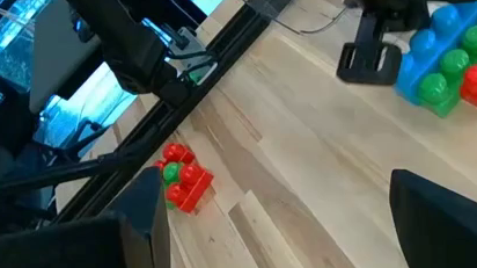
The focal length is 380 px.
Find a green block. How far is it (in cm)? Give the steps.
Location: (440, 84)
Opposite edges: (427, 107), (468, 55)
Span in pixels = √((468 - 427)² + (107 - 55)²) = 66 px
True span ≈ 6.3 cm
Depth = focal length · true span / span in pixels = 380 · 6.3 / 66 = 36.3 cm
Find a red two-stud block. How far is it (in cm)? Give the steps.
Location: (185, 190)
Opposite edges: (176, 205), (200, 167)
Span in pixels = √((200 - 176)² + (205 - 167)²) = 45 px
True span ≈ 6.1 cm
Depth = focal length · true span / span in pixels = 380 · 6.1 / 45 = 51.5 cm
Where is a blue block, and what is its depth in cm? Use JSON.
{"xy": [435, 40], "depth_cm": 38.4}
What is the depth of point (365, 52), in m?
0.318
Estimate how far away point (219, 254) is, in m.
0.465
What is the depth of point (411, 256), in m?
0.092
